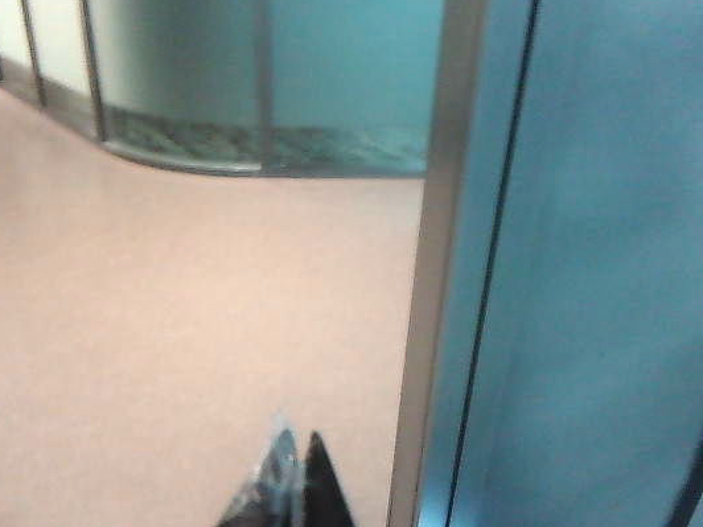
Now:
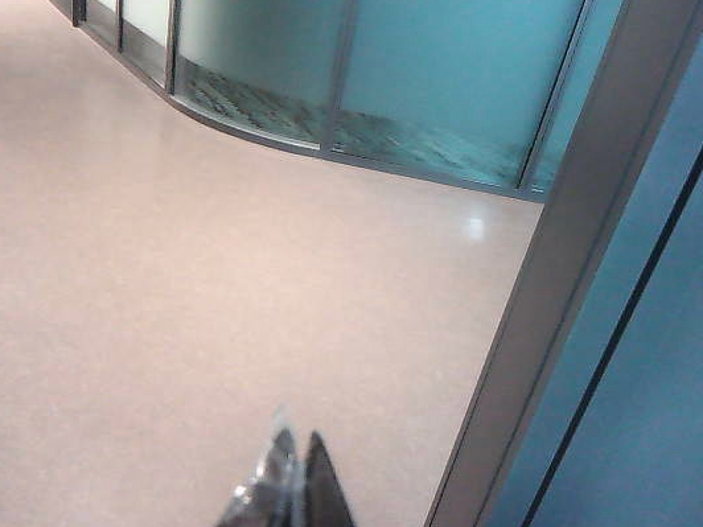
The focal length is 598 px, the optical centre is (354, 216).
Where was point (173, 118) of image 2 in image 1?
[111, 165]
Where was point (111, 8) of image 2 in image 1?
[26, 66]
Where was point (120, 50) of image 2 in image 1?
[44, 106]
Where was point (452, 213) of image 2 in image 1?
[398, 206]
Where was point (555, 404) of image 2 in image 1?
[444, 423]
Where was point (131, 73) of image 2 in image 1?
[59, 126]
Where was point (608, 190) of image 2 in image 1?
[443, 265]
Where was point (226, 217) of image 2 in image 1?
[182, 256]
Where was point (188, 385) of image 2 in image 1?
[175, 428]
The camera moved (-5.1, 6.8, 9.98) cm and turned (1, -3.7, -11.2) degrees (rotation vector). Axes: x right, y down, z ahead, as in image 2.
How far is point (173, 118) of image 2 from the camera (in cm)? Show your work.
Same point in image 1: (111, 165)
Lens distortion: small
Without the rotation = (111, 165) rotated by (-1, 3.7, 11.2) degrees = (168, 135)
Disparity in y = 135 − 118 = 17 px
Pixels from centre = 135 − 216 = -81 px
Depth = (focal length × move down − pixels from centre × move ahead) ÷ disparity = (598 × 6.8 − (-81) × 9.98) ÷ 17 = (4066.4 − (-808.38)) ÷ 17 = 4874.78 ÷ 17 = 286.8 cm
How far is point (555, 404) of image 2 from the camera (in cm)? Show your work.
Same point in image 1: (444, 423)
Lens distortion: small
Without the rotation = (444, 423) rotated by (-1, 3.7, 11.2) degrees = (441, 454)
Disparity in x = 441 − 555 = -114 px
Pixels from centre = 441 − 354 = 87 px
Depth = (focal length × move right − pixels from centre × move ahead) ÷ disparity = (598 × (-5.1) − 87 × 9.98) ÷ (-114) = (-3049.8 − 868.26) ÷ (-114) = -3918.06 ÷ (-114) = 34.4 cm
